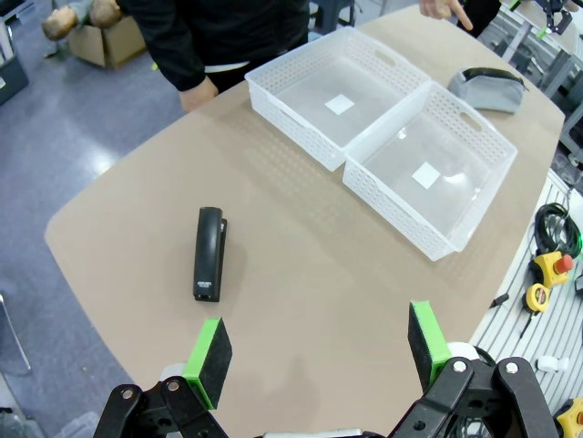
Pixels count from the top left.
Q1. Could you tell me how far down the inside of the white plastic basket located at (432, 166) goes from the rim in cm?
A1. 7.1 centimetres

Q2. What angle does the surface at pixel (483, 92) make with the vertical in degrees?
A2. 9°

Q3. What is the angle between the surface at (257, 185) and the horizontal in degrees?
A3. 0°

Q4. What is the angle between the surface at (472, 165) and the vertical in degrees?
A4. 88°

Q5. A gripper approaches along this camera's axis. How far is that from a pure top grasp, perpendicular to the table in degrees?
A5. 27°

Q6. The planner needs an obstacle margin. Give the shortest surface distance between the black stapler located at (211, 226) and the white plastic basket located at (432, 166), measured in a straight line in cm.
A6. 18.3 centimetres

